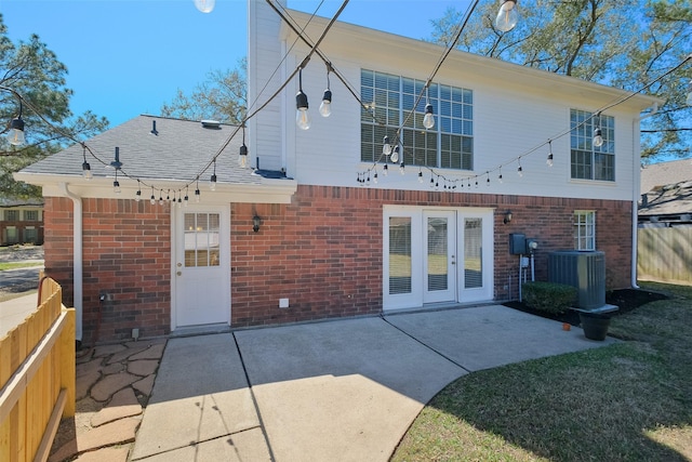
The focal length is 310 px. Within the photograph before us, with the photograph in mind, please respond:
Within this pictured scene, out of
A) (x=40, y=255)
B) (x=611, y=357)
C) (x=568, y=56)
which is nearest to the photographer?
(x=611, y=357)

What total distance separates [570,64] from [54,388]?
720 inches

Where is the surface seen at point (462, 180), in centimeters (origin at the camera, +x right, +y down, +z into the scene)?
(273, -120, 731)

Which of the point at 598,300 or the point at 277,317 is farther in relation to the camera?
the point at 598,300

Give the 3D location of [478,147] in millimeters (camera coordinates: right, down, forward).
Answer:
(3183, -2001, 7473)

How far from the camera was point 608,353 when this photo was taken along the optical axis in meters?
4.53

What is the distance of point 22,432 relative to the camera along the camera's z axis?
1951mm

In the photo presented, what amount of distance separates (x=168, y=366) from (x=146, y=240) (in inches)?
84.1

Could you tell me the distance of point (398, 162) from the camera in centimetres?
681

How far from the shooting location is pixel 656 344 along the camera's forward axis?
5.00 metres

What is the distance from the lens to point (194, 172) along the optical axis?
5328 millimetres

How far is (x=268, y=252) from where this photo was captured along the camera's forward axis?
5758mm

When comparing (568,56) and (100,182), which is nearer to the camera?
(100,182)

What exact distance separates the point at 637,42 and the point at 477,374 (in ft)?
55.7

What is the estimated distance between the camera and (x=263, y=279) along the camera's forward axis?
5.72m

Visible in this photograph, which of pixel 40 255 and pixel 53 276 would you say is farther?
pixel 40 255

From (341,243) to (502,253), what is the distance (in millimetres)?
4262

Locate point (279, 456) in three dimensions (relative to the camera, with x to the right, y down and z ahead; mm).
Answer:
(-532, 1798, 2486)

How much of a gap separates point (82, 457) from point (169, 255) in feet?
10.5

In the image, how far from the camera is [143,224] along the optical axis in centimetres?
508

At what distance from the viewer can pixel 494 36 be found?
46.2ft

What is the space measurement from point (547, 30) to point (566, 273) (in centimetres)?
1132

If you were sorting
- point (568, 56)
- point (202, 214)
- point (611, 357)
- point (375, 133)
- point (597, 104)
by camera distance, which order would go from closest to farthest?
1. point (611, 357)
2. point (202, 214)
3. point (375, 133)
4. point (597, 104)
5. point (568, 56)
